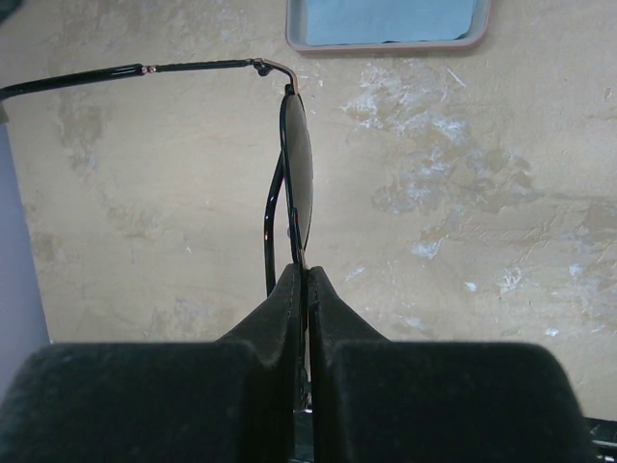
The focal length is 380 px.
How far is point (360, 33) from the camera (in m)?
0.314
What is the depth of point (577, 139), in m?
0.273
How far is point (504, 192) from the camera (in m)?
0.297
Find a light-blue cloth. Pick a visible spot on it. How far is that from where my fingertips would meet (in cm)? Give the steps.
Where the fingertips would meet: pixel (311, 276), depth: about 15.0 cm
Light-blue cloth: pixel (337, 21), depth: about 31.9 cm
Ahead = object depth - fingertip depth = 31.9 - 15.0 = 16.9 cm
Right of the fingertips: about 2.1 cm
Down from the fingertips: about -19.8 cm
Straight-line distance = sqrt(ahead^2 + right^2 + down^2) = sqrt(16.9^2 + 2.1^2 + (-19.8)^2) = 26.1 cm
